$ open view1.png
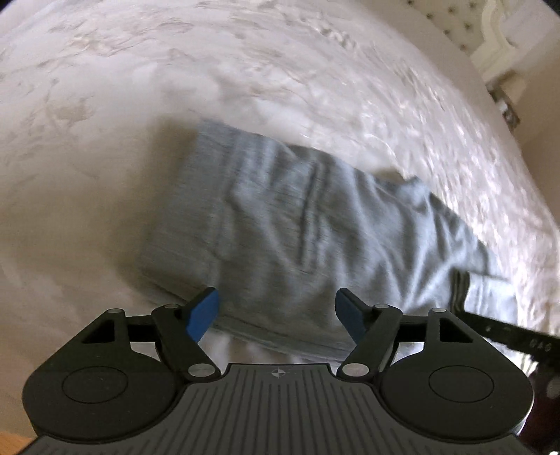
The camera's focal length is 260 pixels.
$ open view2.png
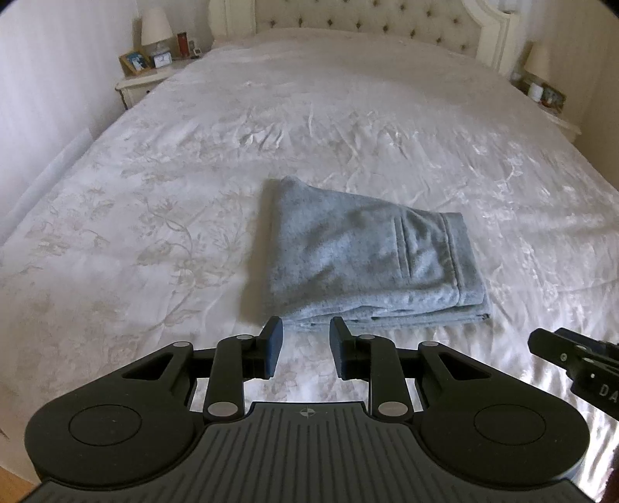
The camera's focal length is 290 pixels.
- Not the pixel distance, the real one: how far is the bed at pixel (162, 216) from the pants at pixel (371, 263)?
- About 0.330 m
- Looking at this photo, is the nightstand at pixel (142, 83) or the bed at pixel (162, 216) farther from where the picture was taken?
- The nightstand
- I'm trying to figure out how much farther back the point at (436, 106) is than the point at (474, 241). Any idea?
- About 0.329 m
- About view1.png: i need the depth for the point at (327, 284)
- About 0.200 m
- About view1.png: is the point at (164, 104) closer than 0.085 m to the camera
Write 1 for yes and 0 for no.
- 0
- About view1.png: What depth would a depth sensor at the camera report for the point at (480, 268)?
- About 0.309 m
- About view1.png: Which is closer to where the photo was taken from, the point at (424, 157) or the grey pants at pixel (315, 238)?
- The grey pants at pixel (315, 238)
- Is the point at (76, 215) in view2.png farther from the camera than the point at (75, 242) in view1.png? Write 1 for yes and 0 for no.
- 1
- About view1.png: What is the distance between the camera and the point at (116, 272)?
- About 0.156 m
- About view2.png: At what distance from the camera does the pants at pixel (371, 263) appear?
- About 0.351 m
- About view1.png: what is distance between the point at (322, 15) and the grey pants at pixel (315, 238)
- About 0.596 m
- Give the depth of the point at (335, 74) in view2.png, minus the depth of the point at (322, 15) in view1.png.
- 0.377 m
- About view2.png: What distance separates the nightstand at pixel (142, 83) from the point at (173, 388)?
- About 1.808 m
